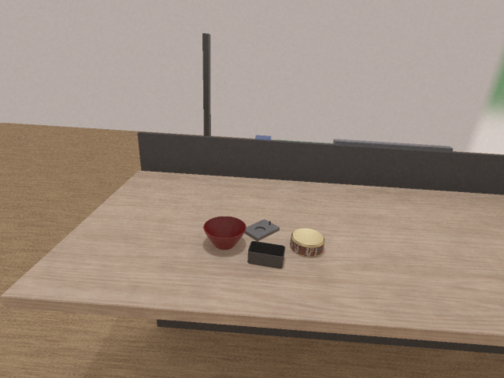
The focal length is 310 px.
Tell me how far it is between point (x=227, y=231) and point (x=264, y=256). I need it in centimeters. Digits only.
15
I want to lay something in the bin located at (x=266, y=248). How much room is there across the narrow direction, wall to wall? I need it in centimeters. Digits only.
4
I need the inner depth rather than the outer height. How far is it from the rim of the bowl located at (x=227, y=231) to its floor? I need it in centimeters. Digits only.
5
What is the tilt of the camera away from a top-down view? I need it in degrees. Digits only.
66
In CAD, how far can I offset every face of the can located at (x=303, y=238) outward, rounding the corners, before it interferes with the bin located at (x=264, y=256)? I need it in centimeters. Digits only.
4
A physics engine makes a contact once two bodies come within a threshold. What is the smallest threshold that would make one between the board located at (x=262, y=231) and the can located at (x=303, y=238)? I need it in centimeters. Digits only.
6
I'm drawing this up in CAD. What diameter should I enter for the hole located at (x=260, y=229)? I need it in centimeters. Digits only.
3
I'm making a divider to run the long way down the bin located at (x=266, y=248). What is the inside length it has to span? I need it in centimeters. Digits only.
8
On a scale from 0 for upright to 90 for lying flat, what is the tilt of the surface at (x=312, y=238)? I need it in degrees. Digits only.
90
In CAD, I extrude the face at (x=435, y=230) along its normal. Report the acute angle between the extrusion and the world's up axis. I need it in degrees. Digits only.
0
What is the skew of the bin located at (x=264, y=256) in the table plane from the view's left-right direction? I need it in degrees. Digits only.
11
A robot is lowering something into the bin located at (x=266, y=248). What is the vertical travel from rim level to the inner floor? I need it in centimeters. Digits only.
3
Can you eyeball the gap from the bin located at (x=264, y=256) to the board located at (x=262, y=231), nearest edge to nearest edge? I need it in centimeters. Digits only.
5
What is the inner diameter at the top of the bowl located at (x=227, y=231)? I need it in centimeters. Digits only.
10
